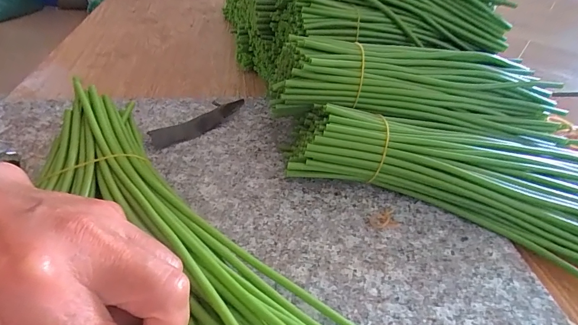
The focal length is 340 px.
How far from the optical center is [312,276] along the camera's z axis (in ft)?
0.730

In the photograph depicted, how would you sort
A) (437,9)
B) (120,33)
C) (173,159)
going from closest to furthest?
(173,159)
(437,9)
(120,33)

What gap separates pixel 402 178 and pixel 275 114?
160mm

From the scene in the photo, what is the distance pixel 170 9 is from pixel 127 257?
661 millimetres

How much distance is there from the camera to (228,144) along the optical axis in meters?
0.329

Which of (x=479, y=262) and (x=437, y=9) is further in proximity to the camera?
(x=437, y=9)

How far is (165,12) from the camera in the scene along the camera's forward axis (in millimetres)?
661

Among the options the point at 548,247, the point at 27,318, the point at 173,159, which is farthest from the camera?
the point at 173,159

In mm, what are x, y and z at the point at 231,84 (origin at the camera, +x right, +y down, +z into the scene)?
(-75, -102, 445)

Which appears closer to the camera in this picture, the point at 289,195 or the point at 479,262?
the point at 479,262

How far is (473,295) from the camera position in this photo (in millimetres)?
217

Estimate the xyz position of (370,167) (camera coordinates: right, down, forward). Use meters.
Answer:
(0.063, 0.004, 0.263)

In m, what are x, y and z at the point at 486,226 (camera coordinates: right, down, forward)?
(0.150, 0.049, 0.260)

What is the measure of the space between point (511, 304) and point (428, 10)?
30.1 centimetres

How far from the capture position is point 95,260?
142mm

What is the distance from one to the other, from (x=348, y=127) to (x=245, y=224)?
0.107 m

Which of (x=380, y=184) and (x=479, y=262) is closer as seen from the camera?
(x=479, y=262)

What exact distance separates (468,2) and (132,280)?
0.416m

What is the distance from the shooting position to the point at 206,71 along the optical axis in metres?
0.479

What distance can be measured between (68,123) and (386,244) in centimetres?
24.7

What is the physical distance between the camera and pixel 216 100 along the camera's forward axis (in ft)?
1.278

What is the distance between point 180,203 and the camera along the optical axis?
0.745 ft

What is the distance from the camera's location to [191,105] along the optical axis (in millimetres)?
381
